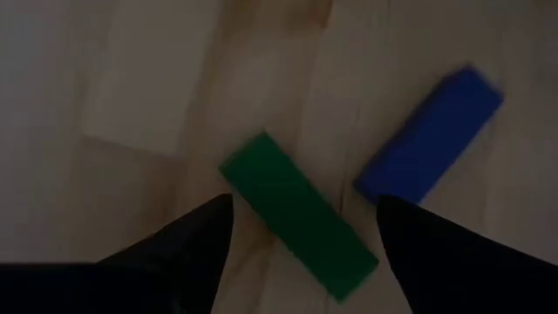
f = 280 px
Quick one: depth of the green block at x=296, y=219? 11.6 centimetres
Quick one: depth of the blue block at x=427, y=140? 12.2 centimetres
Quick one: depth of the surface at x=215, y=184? 12.6 centimetres
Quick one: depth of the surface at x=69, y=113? 12.2 centimetres
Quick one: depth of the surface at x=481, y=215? 13.8 centimetres
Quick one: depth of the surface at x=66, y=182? 12.0 centimetres
